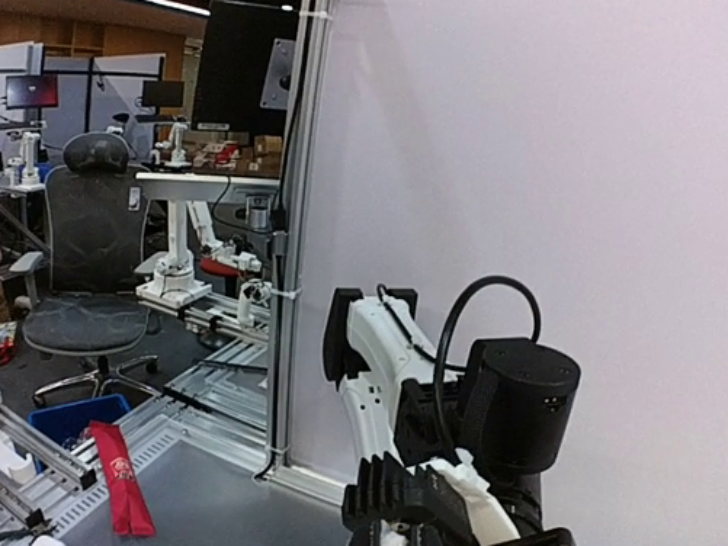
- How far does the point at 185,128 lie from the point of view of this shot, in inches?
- approximately 140.2 in
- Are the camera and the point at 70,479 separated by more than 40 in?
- no
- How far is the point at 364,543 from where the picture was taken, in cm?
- approximately 8.0 cm
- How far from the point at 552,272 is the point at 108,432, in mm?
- approximately 710 mm
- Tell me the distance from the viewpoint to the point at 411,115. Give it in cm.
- approximately 55.8 cm
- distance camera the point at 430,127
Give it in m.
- approximately 0.553 m
